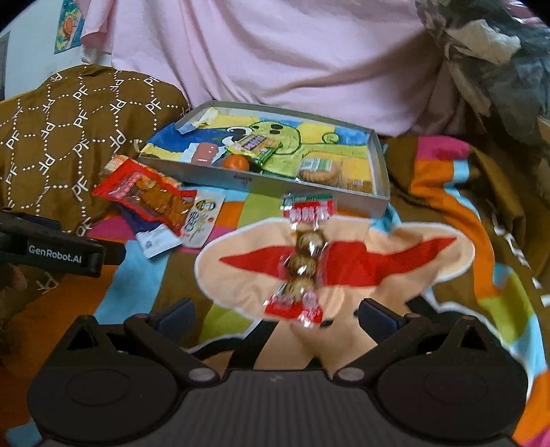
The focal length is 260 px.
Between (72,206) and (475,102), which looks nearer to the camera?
(72,206)

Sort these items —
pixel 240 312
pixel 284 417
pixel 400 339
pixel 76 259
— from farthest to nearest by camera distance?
pixel 240 312 > pixel 76 259 > pixel 400 339 > pixel 284 417

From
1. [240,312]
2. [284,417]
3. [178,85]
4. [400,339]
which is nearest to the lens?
[284,417]

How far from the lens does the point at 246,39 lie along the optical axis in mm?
408

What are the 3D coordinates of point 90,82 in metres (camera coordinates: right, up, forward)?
(-0.367, 0.306, 0.325)

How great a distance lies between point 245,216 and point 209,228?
0.151 ft

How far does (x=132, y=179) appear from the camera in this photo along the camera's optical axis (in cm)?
29.6

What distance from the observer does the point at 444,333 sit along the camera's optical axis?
7.1cm

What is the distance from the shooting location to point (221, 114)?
49.5cm

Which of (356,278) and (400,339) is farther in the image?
(356,278)

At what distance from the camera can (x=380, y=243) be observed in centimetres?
29.9

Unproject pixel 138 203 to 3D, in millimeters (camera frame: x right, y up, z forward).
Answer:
(-171, 44, 278)

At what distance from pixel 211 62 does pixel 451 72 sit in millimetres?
487

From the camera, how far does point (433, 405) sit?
0.038 meters

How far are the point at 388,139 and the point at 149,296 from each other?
0.501 metres

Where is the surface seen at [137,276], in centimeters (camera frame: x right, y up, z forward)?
(-15.7, -4.3, 25.4)

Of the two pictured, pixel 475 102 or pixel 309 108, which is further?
pixel 309 108

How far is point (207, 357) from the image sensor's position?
8.15 inches

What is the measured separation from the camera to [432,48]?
37.4 centimetres

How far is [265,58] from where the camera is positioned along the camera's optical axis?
0.429 m

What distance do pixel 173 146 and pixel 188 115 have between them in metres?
0.088

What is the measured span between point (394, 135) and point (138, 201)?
1.584 feet

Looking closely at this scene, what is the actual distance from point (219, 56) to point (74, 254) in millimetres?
496
